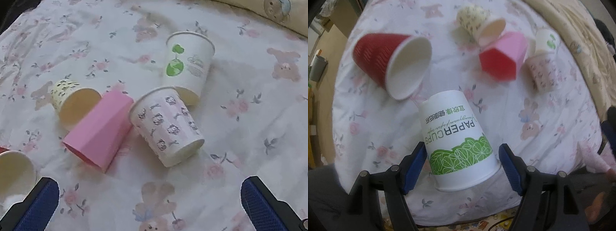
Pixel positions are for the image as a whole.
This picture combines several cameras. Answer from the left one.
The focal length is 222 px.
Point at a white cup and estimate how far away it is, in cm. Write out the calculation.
Pixel: (189, 65)
Endpoints: (165, 61), (208, 74)
Size in the image = sqrt((208 - 165)^2 + (74 - 61)^2) = 45 px
True size ≈ 5.7 cm
Distance = focal length * true size / size in the image = 222 * 5.7 / 45 = 28.1 cm
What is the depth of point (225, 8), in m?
0.362
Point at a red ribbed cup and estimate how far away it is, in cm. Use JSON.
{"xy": [2, 173], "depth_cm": 27.1}
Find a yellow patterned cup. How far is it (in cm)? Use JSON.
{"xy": [72, 101], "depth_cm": 28.8}
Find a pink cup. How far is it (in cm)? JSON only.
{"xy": [101, 134], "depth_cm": 25.7}
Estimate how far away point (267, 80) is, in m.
0.268
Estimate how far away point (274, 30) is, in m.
0.303
